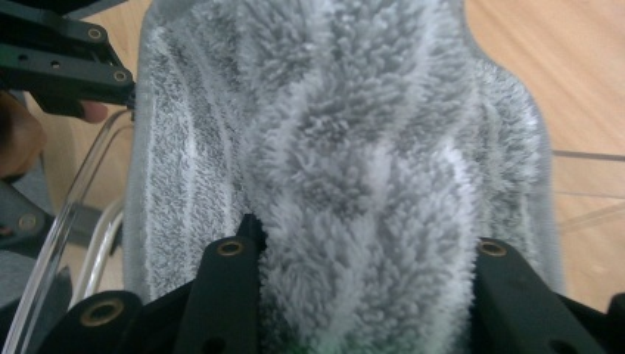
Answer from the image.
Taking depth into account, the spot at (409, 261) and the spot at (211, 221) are 92 mm apart.
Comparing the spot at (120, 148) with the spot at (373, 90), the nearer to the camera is the spot at (373, 90).
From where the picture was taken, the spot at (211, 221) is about 132 mm away.
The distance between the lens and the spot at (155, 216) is 132 mm.
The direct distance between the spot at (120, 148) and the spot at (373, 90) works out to 278 mm.
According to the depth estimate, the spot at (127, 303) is 60 mm from the camera.
